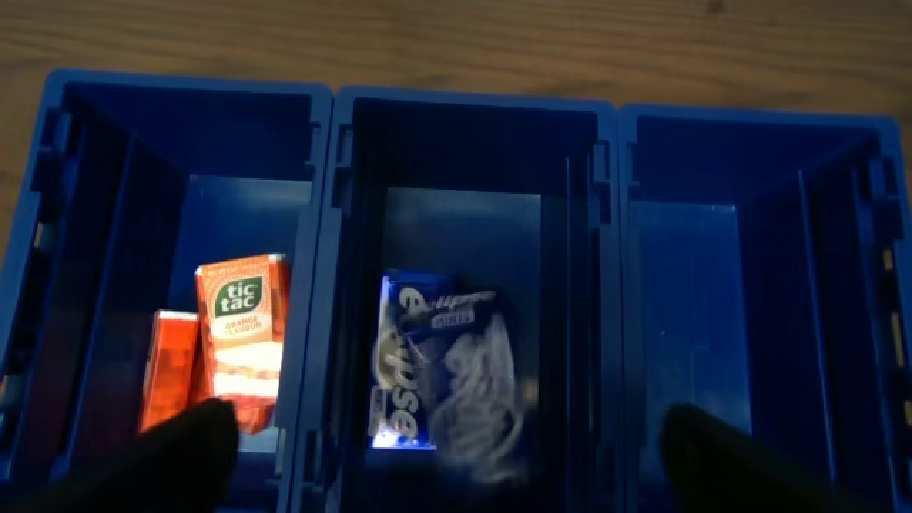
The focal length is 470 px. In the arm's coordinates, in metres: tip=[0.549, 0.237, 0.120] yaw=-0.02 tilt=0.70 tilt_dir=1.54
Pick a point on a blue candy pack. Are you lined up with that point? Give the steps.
Blue candy pack: pixel (429, 372)
Going straight down, the gripper lands at: (451, 381)
Gap right in the image ≈ -0.009 m
Gap up in the image ≈ 0.003 m
Image right, in the arm's axes = (cos(yaw), sin(yaw)) = (cos(-0.02), sin(-0.02)) = (1.000, -0.020)
Image up, in the arm's axes = (-sin(yaw), cos(yaw)) = (0.020, 1.000)
Move = gap right × image right + gap up × image up = -0.009 × (1.000, -0.020) + 0.003 × (0.020, 1.000) = (-0.009, 0.003) m
Target = tip + move = (0.549, 0.237) + (-0.009, 0.003) = (0.540, 0.240) m
Distance to move = √((-0.009)² + 0.003²) = 0.009 m
Lined up (within 0.02 m)? 0.009 < 0.02, so yes
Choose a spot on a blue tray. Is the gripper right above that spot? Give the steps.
Blue tray: pixel (331, 214)
Going straight down, the gripper lands at: (451, 381)
Gap right in the image ≈ -0.042 m
Gap up in the image ≈ 0.054 m
Image right, in the arm's axes = (cos(yaw), sin(yaw)) = (cos(-0.02), sin(-0.02)) = (1.000, -0.020)
Image up, in the arm's axes = (-sin(yaw), cos(yaw)) = (0.020, 1.000)
Move = gap right × image right + gap up × image up = -0.042 × (1.000, -0.020) + 0.054 × (0.020, 1.000) = (-0.041, 0.055) m
Target = tip + move = (0.549, 0.237) + (-0.041, 0.055) = (0.508, 0.292) m
Distance to move = √((-0.041)² + 0.055²) = 0.069 m
Lined up (within 0.02 m)? 0.069 ≥ 0.02, so no
